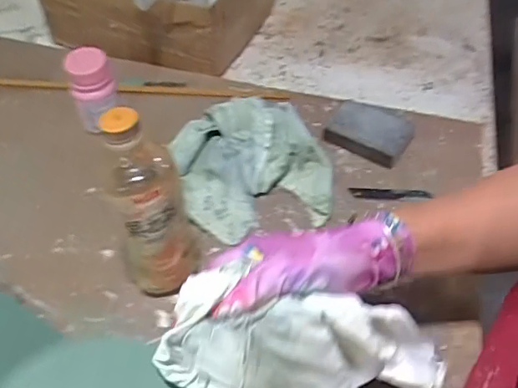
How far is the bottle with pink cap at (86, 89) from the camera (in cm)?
62.6
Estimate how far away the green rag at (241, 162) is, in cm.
58.0
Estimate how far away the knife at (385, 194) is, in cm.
57.5
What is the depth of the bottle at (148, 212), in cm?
44.6
